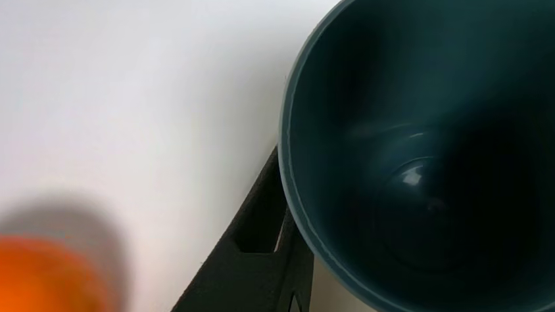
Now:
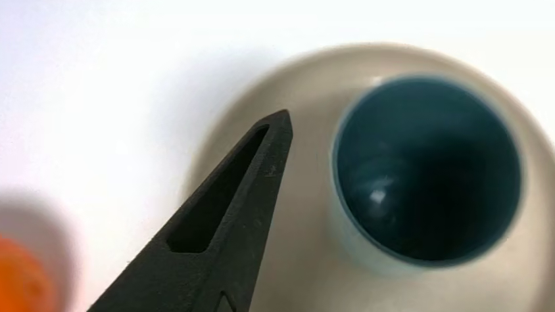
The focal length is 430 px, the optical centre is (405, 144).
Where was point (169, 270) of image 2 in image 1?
on the gripper
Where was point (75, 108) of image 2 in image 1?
[133, 104]
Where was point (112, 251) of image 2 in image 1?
[165, 260]
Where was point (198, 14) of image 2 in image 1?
[258, 8]
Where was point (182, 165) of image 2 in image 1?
[238, 170]
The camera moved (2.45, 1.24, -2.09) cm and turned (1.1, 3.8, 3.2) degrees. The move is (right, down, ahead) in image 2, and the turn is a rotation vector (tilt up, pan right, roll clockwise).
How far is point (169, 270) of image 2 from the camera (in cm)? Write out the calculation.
Same point in image 1: it moves with the camera, so can't triangulate
Depth ≈ 7.5 cm
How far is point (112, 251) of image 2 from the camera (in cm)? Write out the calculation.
Same point in image 1: (165, 260)
Lens distortion: small
Corrected for the turn = (165, 260) rotated by (-1.1, -3.8, -3.2) degrees = (132, 288)
Shift in y = 288 - 251 = 37 px
Pixels from centre = 288 - 144 = 144 px
Depth = (focal length × move down - pixels from centre × move ahead) / shift = (430 × 1.24 - 144 × (-2.09)) / 37 = (533.2 - (-300.96)) / 37 = 834.16 / 37 = 22.5 cm
